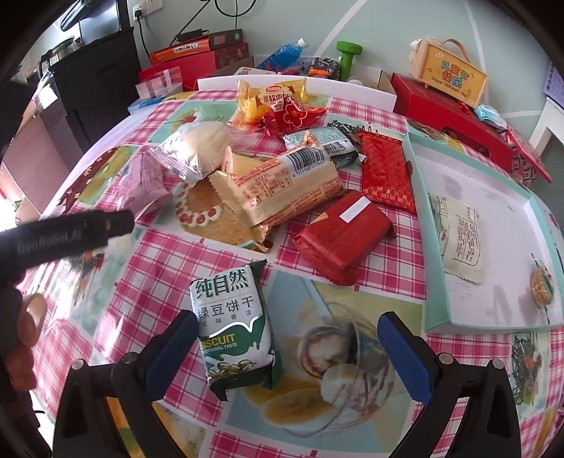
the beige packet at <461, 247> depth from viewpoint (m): 0.14
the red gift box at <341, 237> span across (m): 0.04
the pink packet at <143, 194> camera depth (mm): 155
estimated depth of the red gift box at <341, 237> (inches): 6
